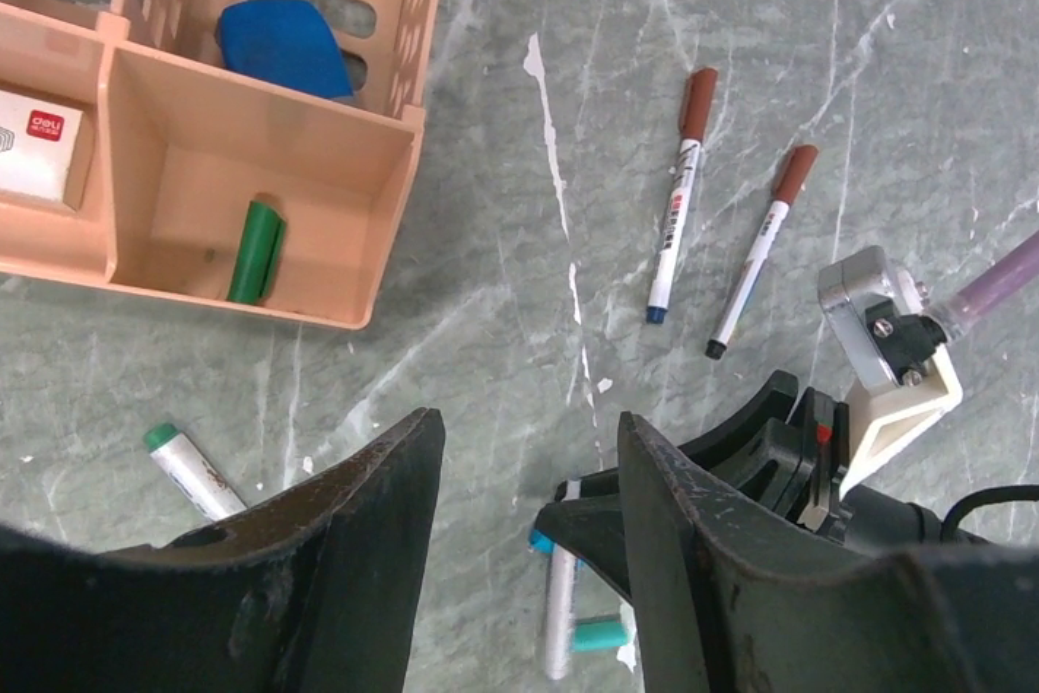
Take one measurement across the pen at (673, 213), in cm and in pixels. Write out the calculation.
Physical size ≈ 14.1 cm
Edge pixels: (651, 323), (704, 67)
Size in the image = √((704 − 651)² + (323 − 67)²) = 261 px
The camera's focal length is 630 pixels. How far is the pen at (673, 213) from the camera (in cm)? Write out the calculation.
Depth = focal length × physical size ÷ size in the image = 630 × 14.1 ÷ 261 = 34.0 cm
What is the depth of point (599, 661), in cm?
32.2
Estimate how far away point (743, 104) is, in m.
0.36
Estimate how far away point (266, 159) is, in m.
0.24
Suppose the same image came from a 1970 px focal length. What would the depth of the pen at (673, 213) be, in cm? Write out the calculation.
Depth = focal length × physical size ÷ size in the image = 1970 × 14.1 ÷ 261 = 106.4 cm
